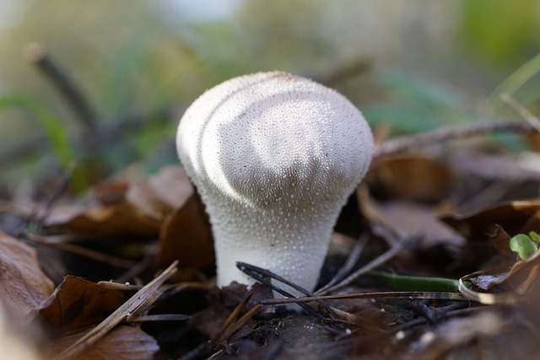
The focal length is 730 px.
spatial distance the dark branch at (450, 136) to the curled dead leaf at (78, 305) (meters)	0.140
the dry brown leaf at (126, 206) camera distance (meters)	0.212
point (191, 296) depth from viewpoint (meters)	0.192
